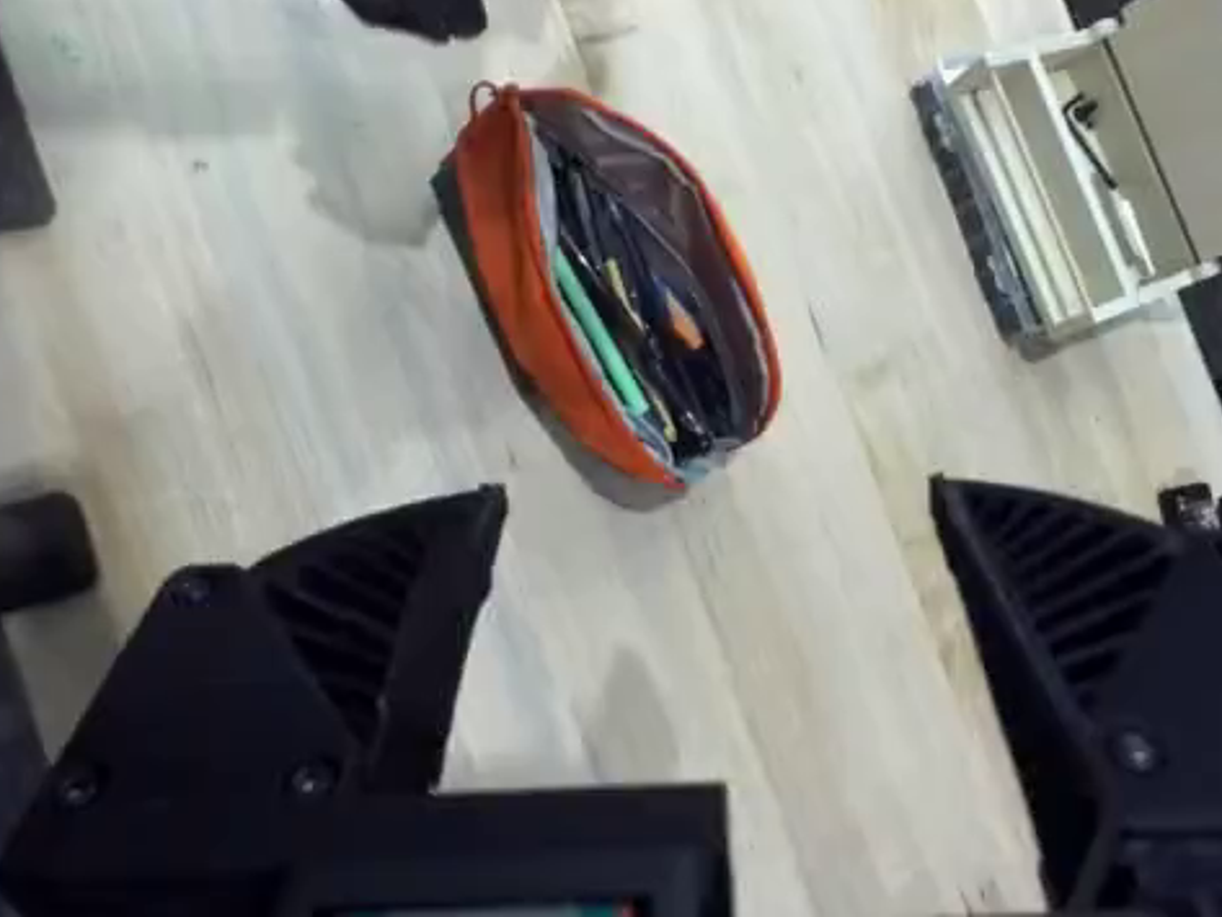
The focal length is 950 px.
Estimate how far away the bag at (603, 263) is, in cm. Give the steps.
True span: about 22.1 cm
Opposite edges: (509, 85), (710, 466)
Span in the image = sqrt((710 - 509)^2 + (466 - 85)^2) = 431 px
Depth = focal length * true span / span in the image = 950 * 22.1 / 431 = 48.7 cm
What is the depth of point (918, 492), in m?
0.608
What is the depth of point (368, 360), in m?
0.499
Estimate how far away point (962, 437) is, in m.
0.630
